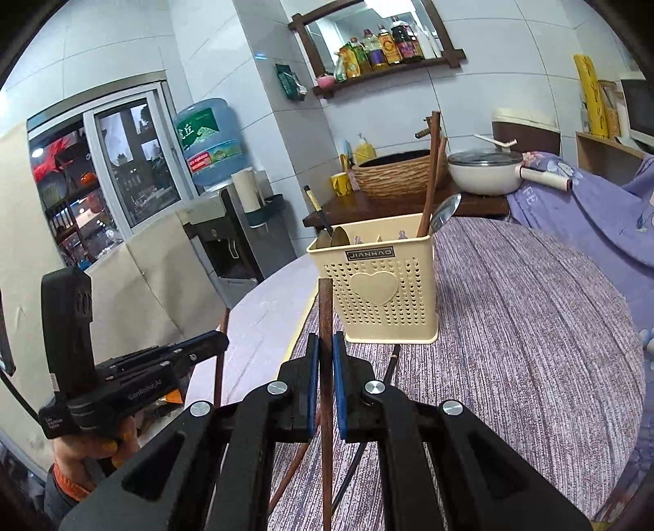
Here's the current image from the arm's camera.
Any idea how far the black chopstick @ [390, 364] is from the brown chopstick @ [289, 474]?
=> Around 18.1 cm
Depth reading at the brown chopstick @ [289, 474]?
=> Around 20.2 cm
Which one is closer to the lens, the black chopstick @ [390, 364] or the spot at [289, 381], in this image?
=> The spot at [289, 381]
Which is at a greater distance from the camera, the spot at [281, 127] or the spot at [361, 417]?
=> The spot at [281, 127]
Please report the distance between the lens and the spot at [171, 119].
=> Around 91.9 cm
What distance is the spot at [299, 150] from the camera at?
=> Around 101.0 cm
depth from camera for the spot at [247, 227]
=> Around 99.1 cm
